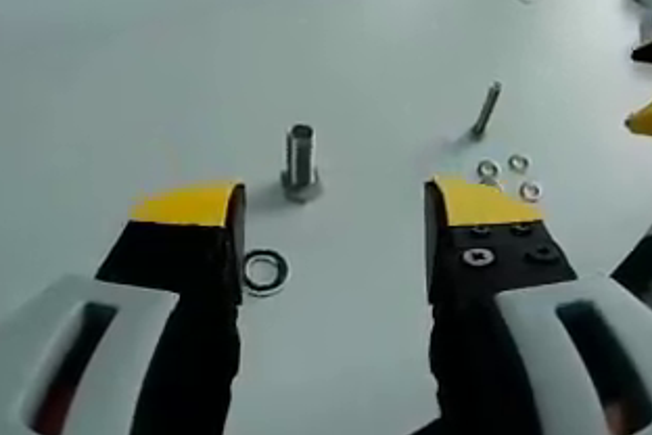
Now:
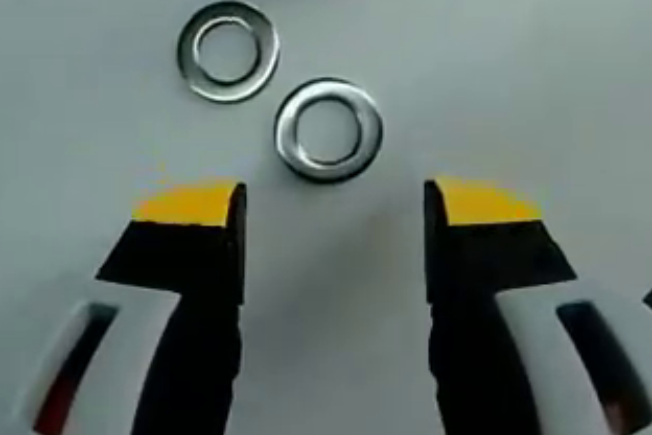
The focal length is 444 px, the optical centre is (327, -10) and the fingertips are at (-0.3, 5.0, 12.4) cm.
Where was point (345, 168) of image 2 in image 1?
[271, 290]
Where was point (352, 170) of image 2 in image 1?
[275, 292]
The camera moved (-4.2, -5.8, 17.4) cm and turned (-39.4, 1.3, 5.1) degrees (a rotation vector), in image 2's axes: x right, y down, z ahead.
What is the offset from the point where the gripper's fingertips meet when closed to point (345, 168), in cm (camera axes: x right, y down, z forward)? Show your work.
Match in image 1: (271, 290)
Lens distortion: too large to triangulate
Depth by eye ≈ 14.3 cm
Right of the camera ≈ 0.6 cm
Down from the camera ≈ 6.1 cm
Offset = (right, down, depth) - fingertips = (0.6, 6.1, 14.3) - (-0.3, 5.0, 12.4) = (0.9, 1.1, 1.9) cm
Between the fingers? no
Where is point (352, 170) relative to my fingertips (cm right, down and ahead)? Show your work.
Match in image 1: (275, 292)
Lens distortion: too large to triangulate
Depth by eye ≈ 14.3 cm
Right of the camera ≈ 0.8 cm
Down from the camera ≈ 6.2 cm
Offset = (right, down, depth) - fingertips = (0.8, 6.2, 14.3) - (-0.3, 5.0, 12.4) = (1.1, 1.2, 1.9) cm
Between the fingers? no
